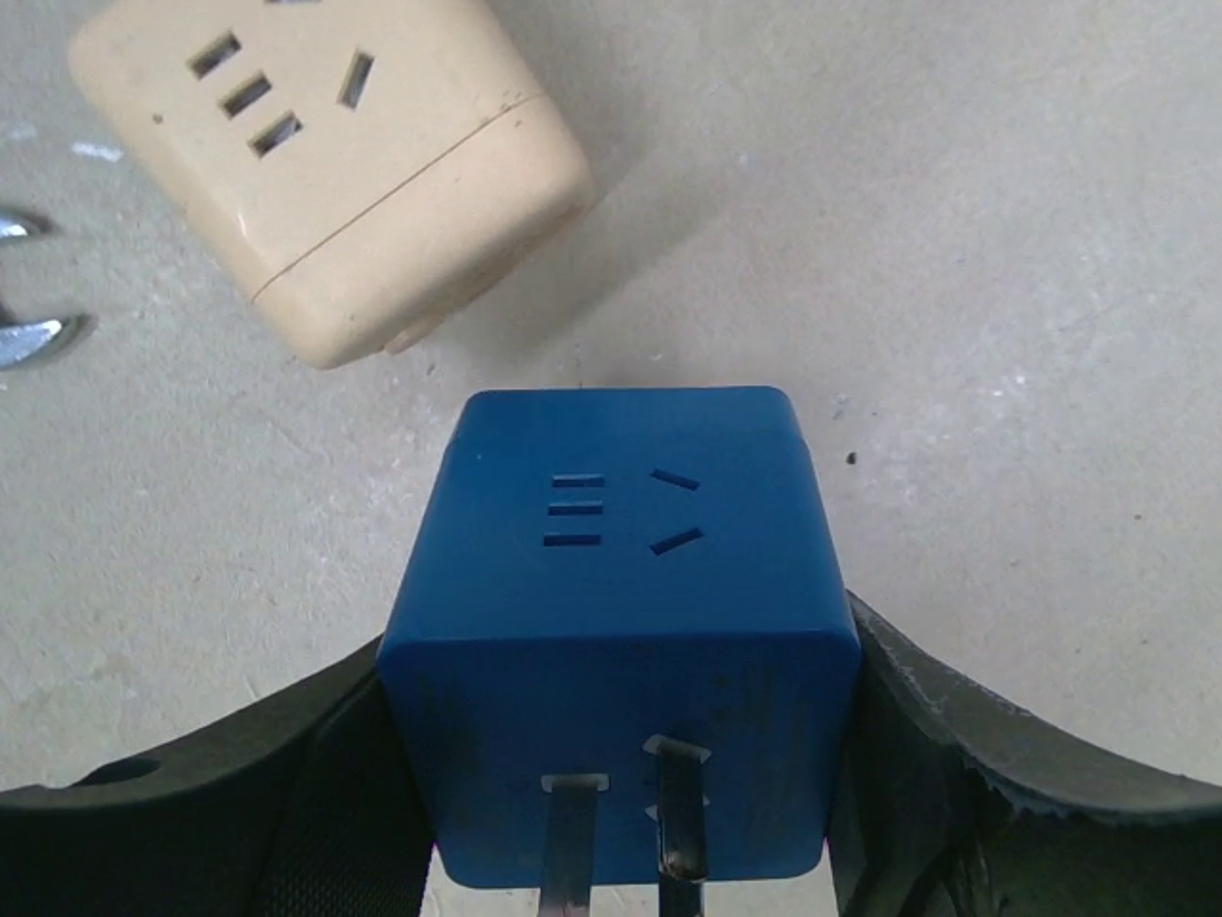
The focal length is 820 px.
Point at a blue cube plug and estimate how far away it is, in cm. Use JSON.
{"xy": [623, 616], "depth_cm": 10.0}
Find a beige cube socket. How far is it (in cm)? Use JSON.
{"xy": [340, 125], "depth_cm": 11.8}
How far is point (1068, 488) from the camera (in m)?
0.205
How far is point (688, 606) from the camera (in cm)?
10.2
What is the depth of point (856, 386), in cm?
19.3
